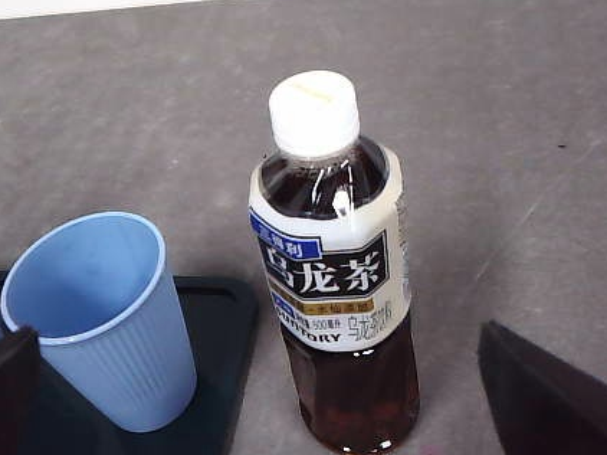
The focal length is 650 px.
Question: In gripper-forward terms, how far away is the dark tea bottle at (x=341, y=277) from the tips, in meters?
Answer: 0.105 meters

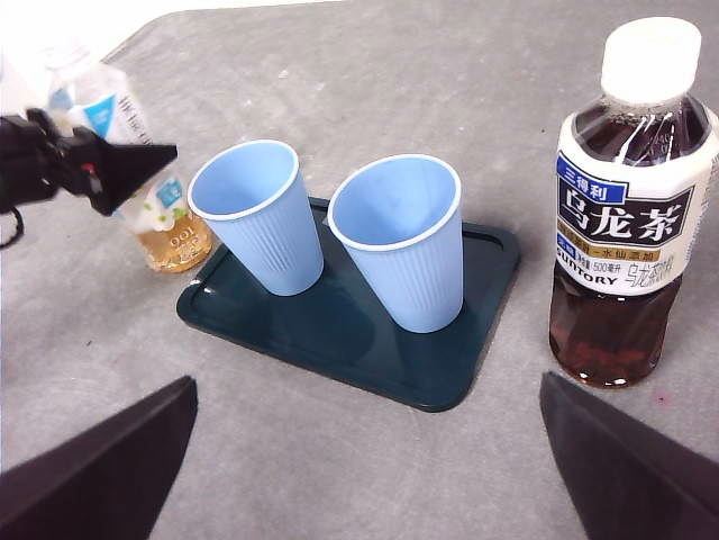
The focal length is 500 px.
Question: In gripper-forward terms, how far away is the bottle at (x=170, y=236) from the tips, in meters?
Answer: 0.321 meters

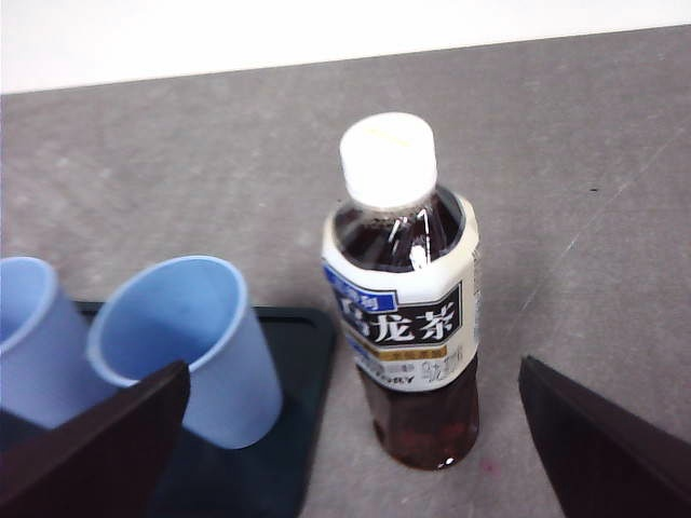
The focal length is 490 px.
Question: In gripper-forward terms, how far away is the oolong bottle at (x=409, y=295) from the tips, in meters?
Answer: 0.045 meters

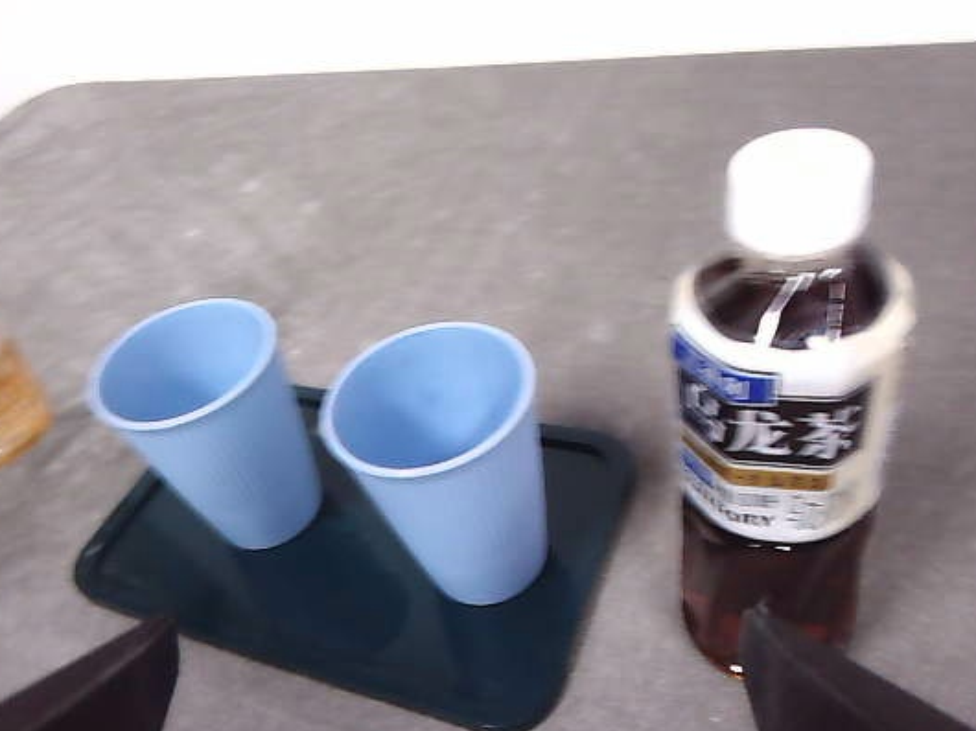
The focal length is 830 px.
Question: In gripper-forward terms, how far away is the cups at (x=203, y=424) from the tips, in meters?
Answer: 0.217 meters

